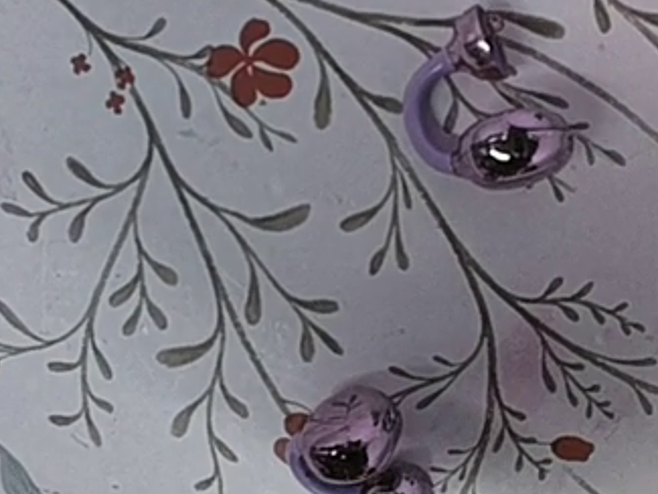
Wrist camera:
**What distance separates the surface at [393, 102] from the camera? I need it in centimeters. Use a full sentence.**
Seen from the camera, the surface at [393, 102] lies at a depth of 11 cm.

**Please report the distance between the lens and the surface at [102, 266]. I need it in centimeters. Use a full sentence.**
Relative to the camera, the surface at [102, 266] sits at a depth of 13 cm.

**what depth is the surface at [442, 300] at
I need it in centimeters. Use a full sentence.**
The surface at [442, 300] has a depth from the camera of 12 cm.

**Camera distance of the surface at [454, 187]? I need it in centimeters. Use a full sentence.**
The camera sees the surface at [454, 187] at a depth of 12 cm.

